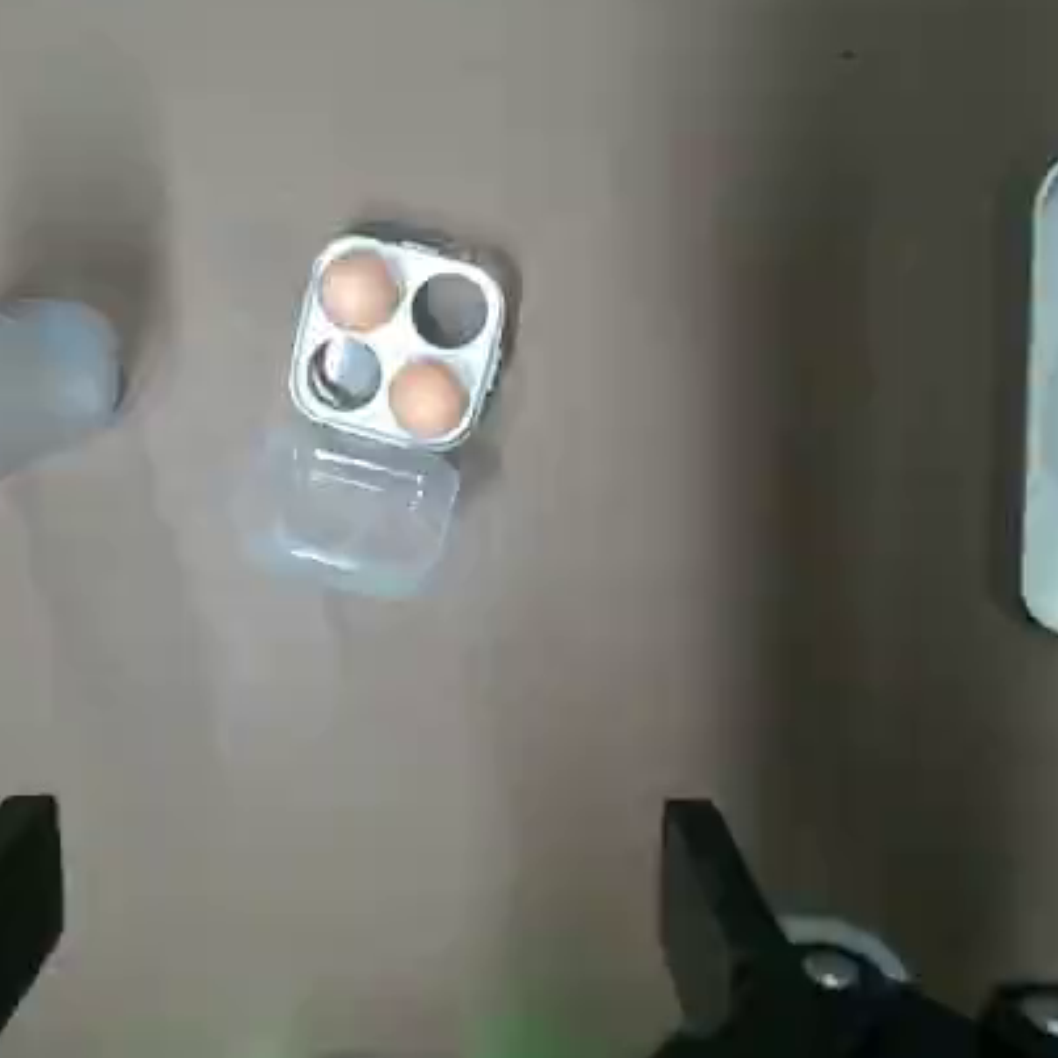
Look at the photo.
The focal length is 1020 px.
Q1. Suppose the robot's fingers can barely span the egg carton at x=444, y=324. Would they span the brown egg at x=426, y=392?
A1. Yes

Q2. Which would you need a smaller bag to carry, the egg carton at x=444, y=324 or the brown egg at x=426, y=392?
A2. The brown egg

